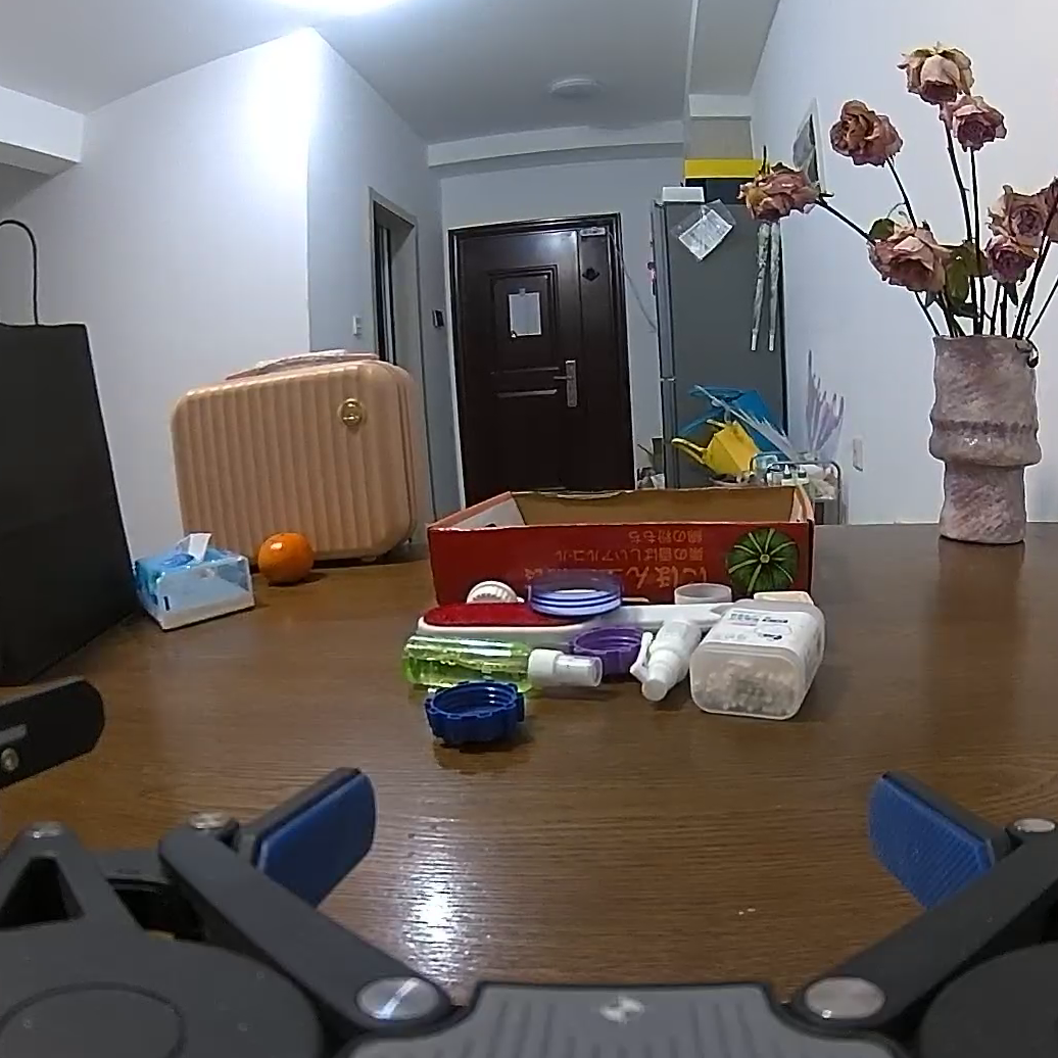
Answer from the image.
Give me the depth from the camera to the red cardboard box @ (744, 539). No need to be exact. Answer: Approximately 59 centimetres.
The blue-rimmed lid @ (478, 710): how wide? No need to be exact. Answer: 5 centimetres or so.
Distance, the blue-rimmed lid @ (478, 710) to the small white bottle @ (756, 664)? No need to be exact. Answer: They're about 15 centimetres apart.
